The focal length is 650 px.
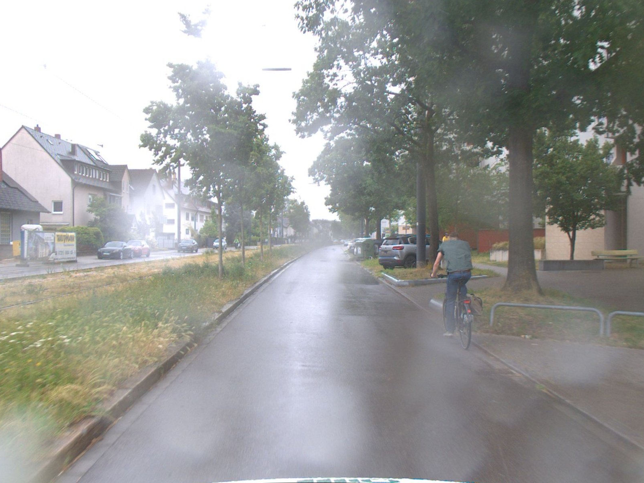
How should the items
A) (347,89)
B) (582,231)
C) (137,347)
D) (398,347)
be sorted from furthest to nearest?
(582,231), (347,89), (398,347), (137,347)

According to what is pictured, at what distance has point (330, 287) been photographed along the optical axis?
19.7 m

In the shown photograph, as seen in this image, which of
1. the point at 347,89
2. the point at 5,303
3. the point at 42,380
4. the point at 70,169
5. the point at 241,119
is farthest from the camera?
the point at 70,169

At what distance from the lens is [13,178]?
210ft

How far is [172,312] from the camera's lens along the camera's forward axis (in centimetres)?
986

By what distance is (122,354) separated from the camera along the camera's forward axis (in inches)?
265

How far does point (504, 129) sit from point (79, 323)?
10.3m

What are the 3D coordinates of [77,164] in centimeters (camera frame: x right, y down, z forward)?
(-2515, -750, 6633)

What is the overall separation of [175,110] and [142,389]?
13682 mm

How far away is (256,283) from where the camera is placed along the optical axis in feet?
64.4

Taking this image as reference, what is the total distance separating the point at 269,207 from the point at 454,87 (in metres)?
20.3

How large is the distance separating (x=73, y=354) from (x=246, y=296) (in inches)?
370

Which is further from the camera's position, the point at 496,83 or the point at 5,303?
the point at 5,303

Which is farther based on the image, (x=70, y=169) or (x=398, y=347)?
(x=70, y=169)

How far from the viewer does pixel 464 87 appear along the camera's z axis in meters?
13.3

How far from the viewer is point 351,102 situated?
1959cm

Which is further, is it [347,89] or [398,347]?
[347,89]

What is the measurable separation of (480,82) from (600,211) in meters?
18.5

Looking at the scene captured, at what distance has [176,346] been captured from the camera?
27.6ft

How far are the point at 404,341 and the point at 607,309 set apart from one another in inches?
173

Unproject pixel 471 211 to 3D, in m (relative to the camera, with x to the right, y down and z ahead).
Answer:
(11.59, -2.26, 50.60)

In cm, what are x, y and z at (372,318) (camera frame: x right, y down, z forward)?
(100, 145, 1291)

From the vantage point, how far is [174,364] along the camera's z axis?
781cm
